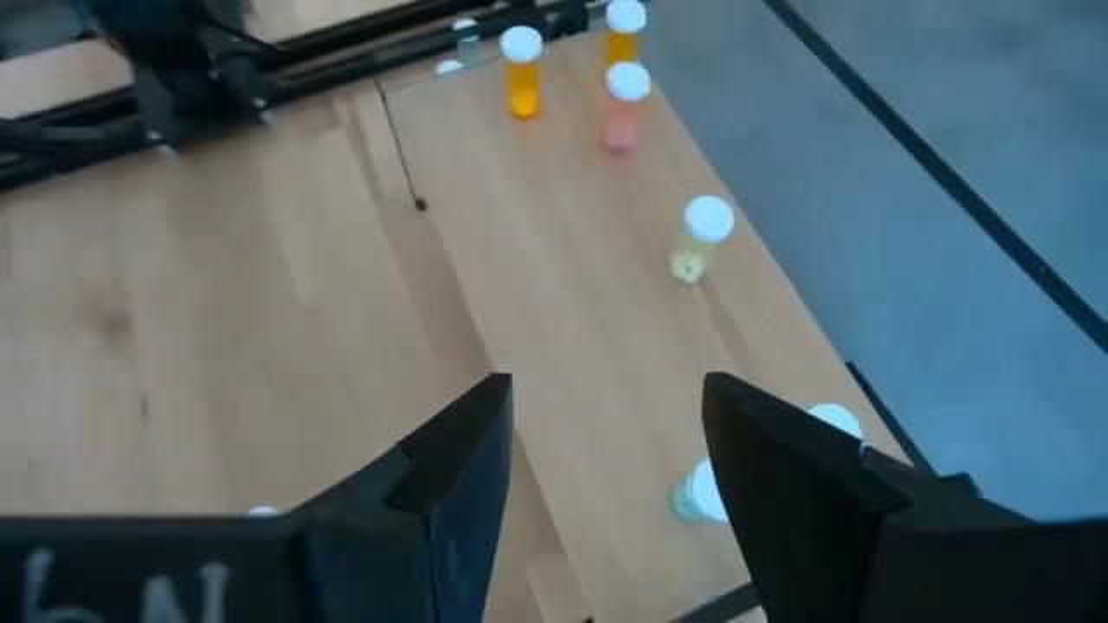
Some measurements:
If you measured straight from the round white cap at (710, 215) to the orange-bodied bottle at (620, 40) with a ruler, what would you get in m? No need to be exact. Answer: 0.16 meters
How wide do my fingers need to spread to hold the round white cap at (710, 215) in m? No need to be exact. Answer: 0.03 meters
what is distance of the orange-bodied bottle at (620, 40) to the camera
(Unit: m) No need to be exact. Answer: 0.38 meters
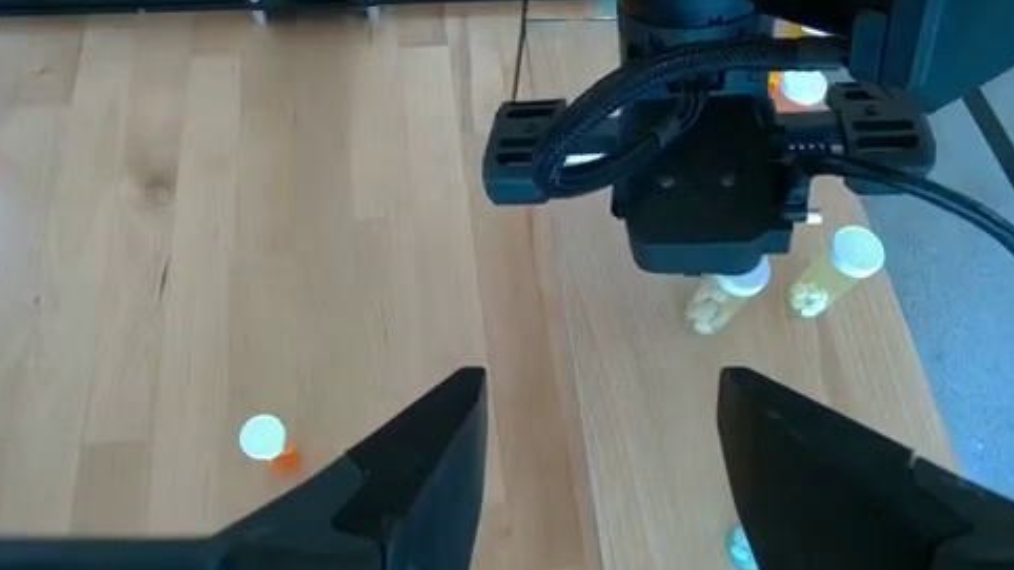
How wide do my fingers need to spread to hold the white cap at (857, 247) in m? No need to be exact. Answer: 0.03 meters
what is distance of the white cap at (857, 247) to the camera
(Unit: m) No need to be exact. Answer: 0.34 meters
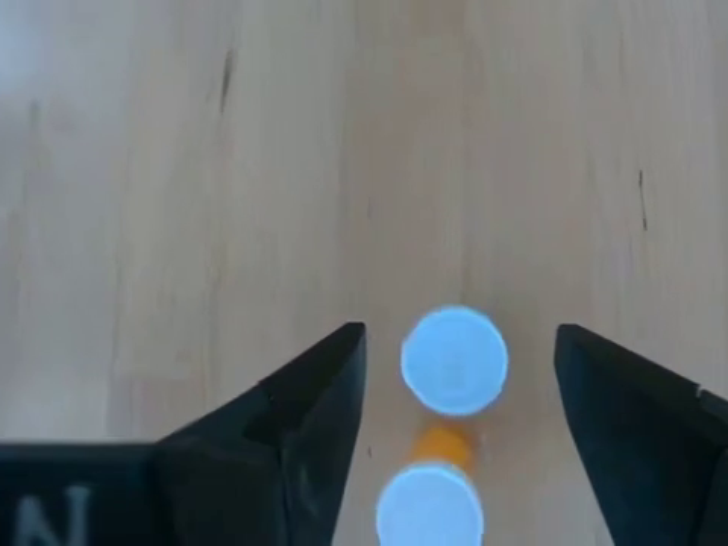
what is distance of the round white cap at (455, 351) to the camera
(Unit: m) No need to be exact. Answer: 0.12 meters
